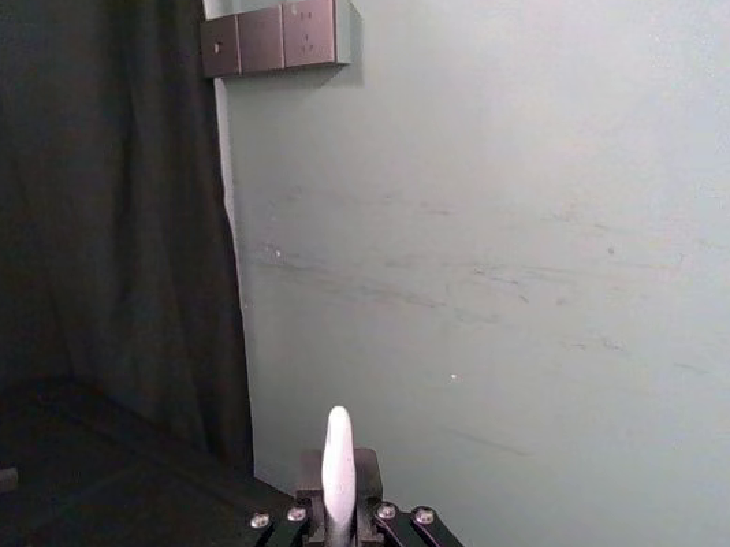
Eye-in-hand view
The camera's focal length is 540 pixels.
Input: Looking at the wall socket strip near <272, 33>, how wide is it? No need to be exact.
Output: 9 cm
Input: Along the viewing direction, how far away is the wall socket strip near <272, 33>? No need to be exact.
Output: 78 cm
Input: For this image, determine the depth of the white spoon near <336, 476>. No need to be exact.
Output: 14 cm
